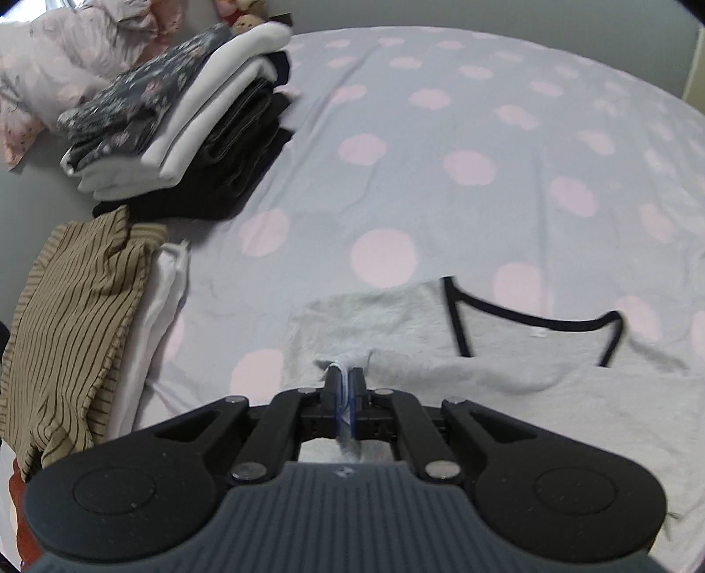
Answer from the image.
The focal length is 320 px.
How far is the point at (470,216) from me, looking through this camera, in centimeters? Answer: 32.6 centimeters
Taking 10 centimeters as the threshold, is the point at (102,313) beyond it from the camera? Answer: yes
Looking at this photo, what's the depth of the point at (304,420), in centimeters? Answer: 9.0 centimeters
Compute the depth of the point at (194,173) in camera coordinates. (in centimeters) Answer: 33.1 centimeters
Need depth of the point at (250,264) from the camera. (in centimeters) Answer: 34.4 centimeters
